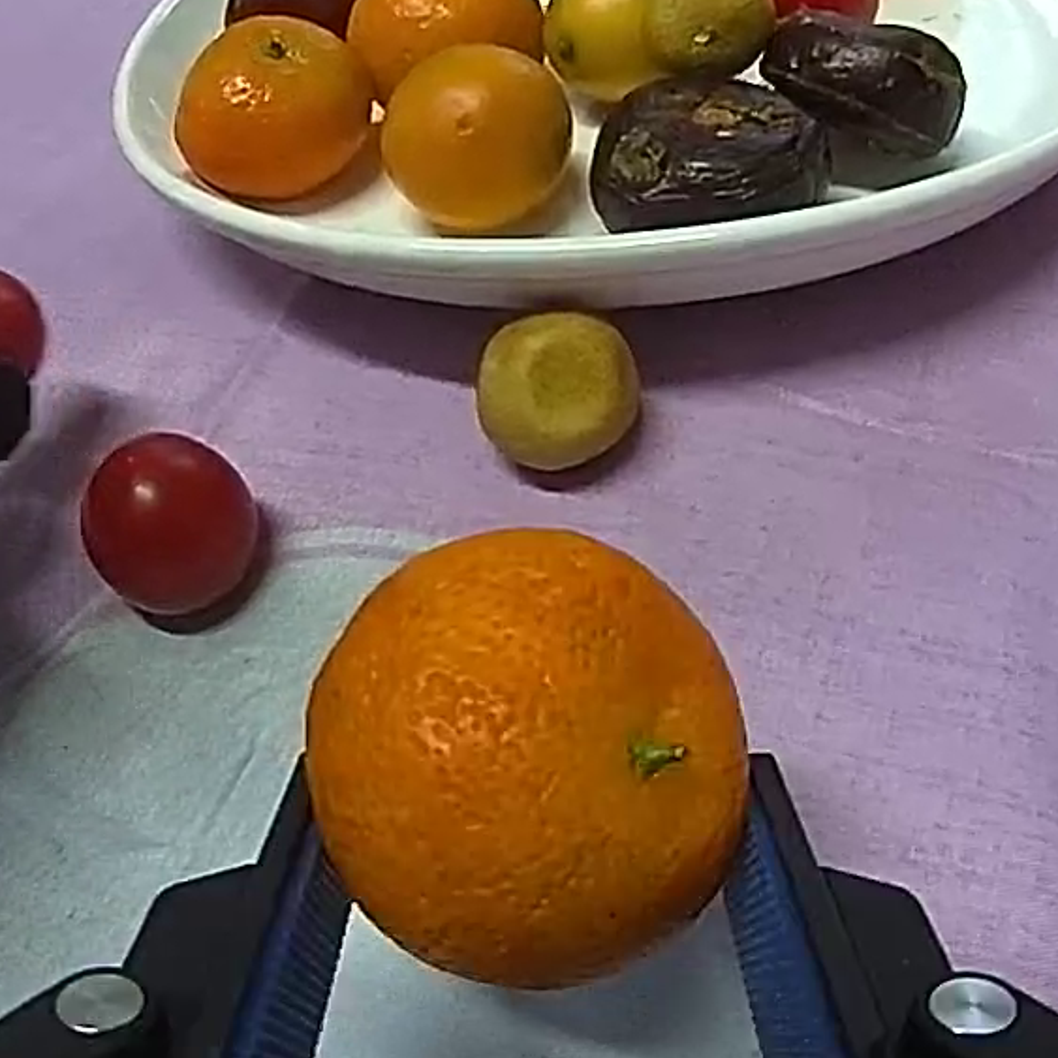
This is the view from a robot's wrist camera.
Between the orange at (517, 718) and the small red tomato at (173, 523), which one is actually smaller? The small red tomato.
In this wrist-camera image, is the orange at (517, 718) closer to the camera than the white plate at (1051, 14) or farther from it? Closer.
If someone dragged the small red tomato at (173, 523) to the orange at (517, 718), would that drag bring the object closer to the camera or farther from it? Closer.
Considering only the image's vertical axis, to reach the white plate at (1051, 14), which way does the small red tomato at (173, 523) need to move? Up.
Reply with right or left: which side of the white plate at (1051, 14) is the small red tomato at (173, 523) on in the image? Left.
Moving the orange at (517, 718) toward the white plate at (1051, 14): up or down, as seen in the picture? Up.
